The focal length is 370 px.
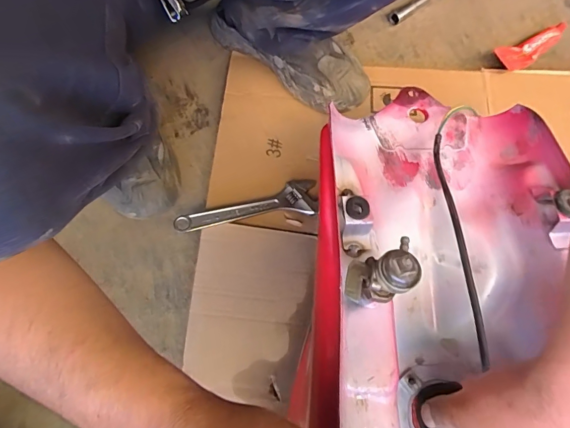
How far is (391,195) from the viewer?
384mm

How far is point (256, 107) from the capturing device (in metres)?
0.54

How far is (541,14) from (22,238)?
2.692 feet

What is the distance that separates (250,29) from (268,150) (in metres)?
0.17

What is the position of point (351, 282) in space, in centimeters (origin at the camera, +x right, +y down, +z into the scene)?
(4.2, 4.4, 24.3)

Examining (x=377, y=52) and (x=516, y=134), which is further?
(x=377, y=52)

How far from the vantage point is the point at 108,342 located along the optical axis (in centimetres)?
22.0

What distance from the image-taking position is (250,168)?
0.50 metres

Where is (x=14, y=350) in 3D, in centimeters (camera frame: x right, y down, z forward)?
(-16.0, 8.0, 20.6)

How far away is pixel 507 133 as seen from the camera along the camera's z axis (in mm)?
401

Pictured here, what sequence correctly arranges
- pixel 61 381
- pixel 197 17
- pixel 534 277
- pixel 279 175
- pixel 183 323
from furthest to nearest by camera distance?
pixel 197 17 > pixel 279 175 > pixel 183 323 > pixel 534 277 > pixel 61 381

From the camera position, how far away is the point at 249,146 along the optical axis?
0.51m

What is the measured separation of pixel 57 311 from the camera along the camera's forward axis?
0.22m

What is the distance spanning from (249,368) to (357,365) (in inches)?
7.84

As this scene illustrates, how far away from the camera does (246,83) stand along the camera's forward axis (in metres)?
0.55

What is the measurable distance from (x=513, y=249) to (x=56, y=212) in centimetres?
37.4

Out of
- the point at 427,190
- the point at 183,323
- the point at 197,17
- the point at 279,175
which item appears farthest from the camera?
the point at 197,17

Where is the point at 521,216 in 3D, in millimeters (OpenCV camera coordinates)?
(214, 2, 358)

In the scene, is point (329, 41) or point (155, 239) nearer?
point (155, 239)

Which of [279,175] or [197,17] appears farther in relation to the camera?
[197,17]

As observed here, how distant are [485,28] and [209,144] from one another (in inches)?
19.64

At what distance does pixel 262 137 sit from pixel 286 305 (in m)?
0.23

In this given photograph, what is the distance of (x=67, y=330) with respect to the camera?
217 mm
